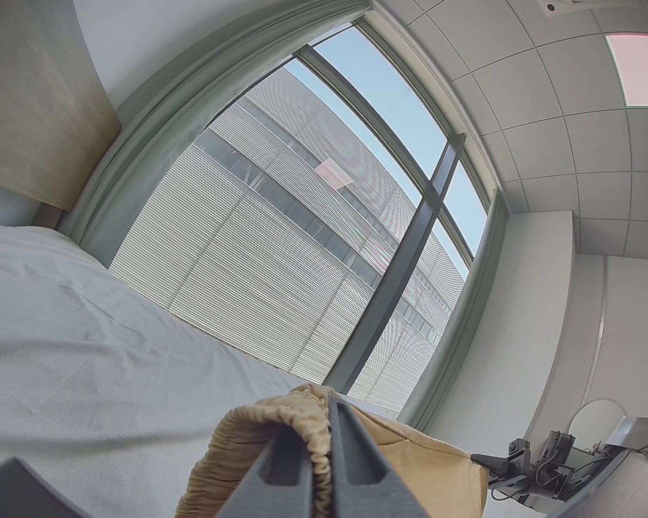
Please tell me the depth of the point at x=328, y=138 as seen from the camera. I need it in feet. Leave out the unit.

4.4

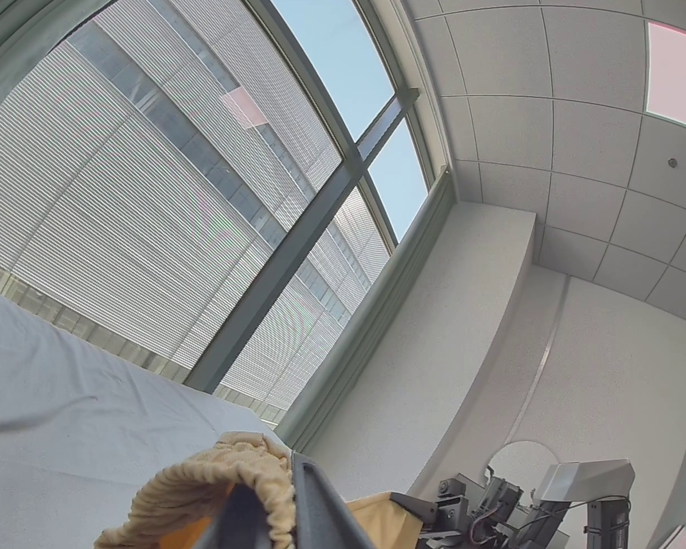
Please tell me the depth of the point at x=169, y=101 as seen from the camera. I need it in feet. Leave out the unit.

3.2

